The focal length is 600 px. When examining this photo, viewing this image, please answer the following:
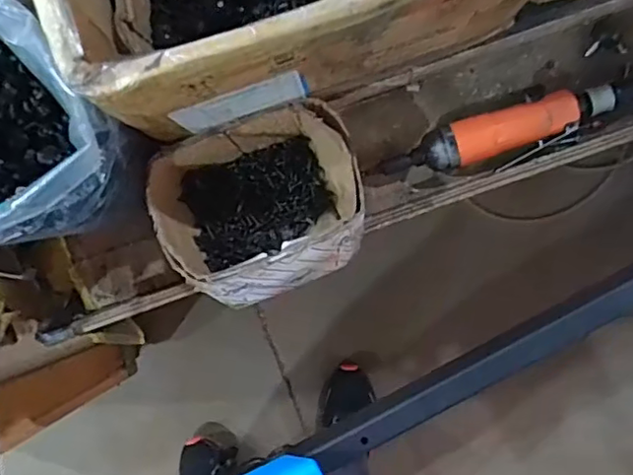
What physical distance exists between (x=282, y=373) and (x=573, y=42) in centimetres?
86.7

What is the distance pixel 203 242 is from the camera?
54.7 cm

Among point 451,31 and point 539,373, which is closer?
point 451,31

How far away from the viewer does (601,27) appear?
0.56 m

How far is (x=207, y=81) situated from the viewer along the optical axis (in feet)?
1.30

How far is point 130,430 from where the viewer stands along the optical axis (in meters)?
1.21

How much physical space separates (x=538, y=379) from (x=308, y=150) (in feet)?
2.83

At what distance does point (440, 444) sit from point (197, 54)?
47.28 inches

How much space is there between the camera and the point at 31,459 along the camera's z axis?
45.23 inches

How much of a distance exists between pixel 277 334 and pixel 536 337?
96.1 centimetres

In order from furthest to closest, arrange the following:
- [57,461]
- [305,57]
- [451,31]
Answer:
[57,461]
[451,31]
[305,57]

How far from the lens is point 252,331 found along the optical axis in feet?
4.08

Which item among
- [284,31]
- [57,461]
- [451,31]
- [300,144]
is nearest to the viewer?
[284,31]

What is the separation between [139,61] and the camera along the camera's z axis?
1.206 ft

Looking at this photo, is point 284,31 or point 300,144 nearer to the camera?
point 284,31

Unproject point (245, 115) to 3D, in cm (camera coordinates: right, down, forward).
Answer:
(-5.8, -10.0, 49.9)

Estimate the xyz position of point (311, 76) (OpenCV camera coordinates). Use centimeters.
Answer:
(-0.4, -12.4, 46.2)

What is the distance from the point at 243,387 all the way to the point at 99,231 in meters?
0.73

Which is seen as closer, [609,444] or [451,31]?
[451,31]

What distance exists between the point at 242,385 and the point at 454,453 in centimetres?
50.1

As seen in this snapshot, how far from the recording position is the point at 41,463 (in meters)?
1.16

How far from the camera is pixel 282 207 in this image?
55.6 centimetres

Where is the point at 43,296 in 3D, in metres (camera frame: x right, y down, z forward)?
(-0.262, 0.056, 0.590)
